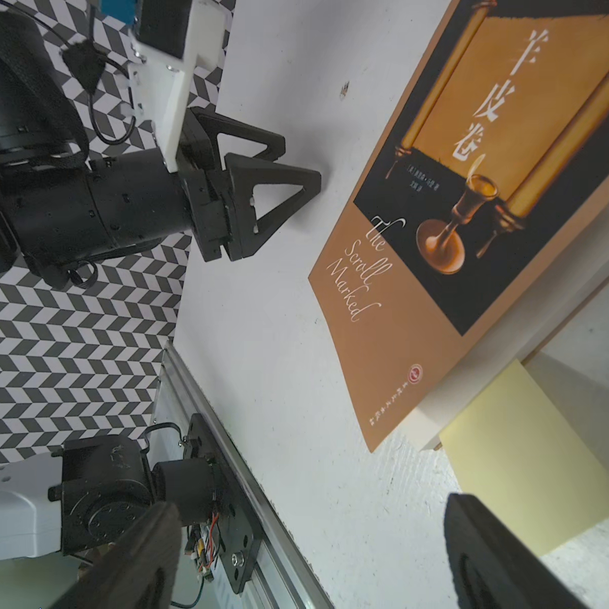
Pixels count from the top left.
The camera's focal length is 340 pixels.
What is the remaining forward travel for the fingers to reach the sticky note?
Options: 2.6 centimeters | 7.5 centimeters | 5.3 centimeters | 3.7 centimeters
3.7 centimeters
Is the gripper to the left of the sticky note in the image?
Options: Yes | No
Yes
